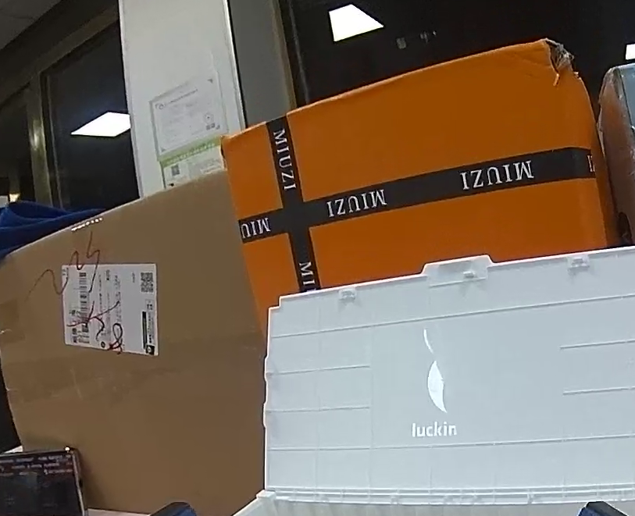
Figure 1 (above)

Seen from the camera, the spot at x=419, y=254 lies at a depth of 293 mm.
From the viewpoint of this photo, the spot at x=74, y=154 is 3075 mm away.
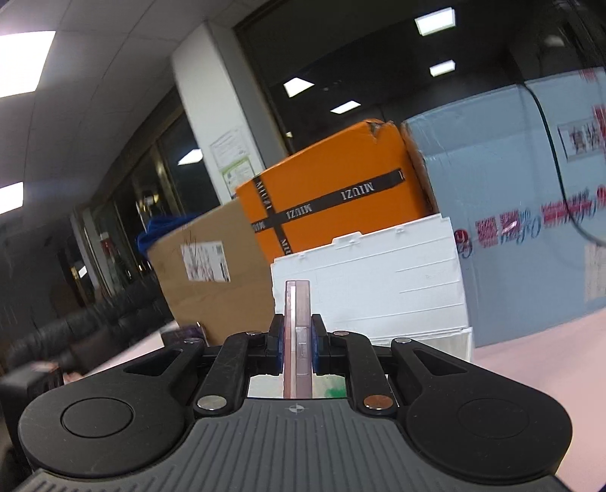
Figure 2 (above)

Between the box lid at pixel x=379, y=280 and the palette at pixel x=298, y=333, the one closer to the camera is the palette.
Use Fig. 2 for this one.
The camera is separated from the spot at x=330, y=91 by 2833 mm.
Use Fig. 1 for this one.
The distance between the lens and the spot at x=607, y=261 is 224 mm.
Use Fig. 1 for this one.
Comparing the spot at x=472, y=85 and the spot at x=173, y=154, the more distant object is the spot at x=173, y=154.
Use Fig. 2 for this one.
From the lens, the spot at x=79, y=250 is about 4014 mm away.
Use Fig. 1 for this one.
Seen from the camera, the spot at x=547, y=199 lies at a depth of 254 mm.
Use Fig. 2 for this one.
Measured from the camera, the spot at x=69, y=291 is 3967 mm away.
